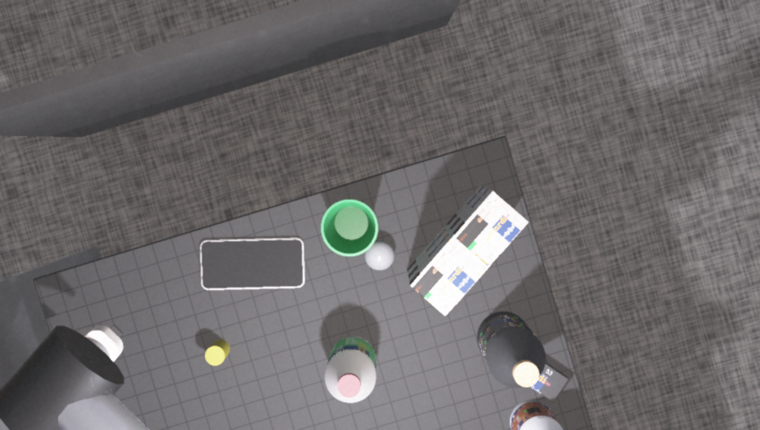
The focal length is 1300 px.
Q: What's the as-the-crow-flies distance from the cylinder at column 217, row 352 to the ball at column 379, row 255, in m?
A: 0.3
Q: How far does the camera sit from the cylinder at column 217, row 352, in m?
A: 1.8
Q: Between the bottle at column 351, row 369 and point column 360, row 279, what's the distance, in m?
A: 0.2
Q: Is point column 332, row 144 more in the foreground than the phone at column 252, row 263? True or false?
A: False.
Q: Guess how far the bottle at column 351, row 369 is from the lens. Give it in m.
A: 1.7
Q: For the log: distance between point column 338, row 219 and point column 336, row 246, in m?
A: 0.1
